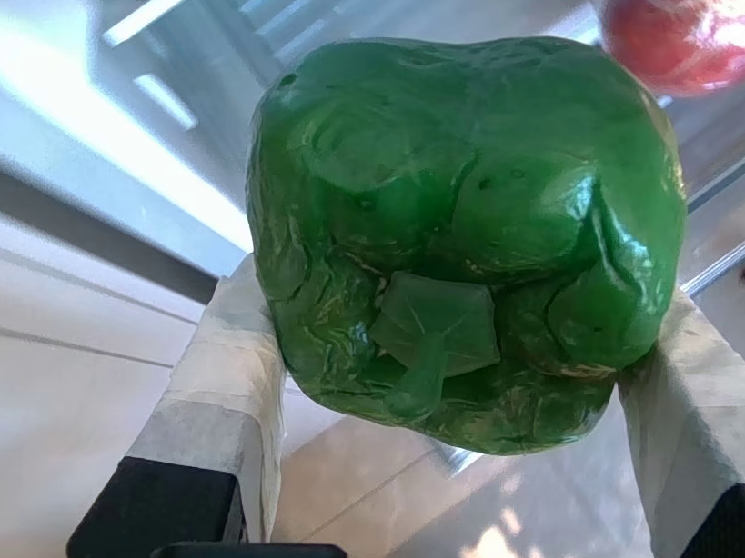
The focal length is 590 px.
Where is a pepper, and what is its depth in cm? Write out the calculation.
Pixel: (466, 231)
Edges: (254, 247), (682, 245)
Apparent span = sqrt((682 - 254)^2 + (247 - 245)^2) = 428 px
Real span: about 6.4 cm
Depth = focal length * real span / apparent span = 590 * 6.4 / 428 = 8.8 cm
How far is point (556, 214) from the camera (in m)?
0.077
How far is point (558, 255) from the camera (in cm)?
8.0
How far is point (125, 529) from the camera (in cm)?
6.1
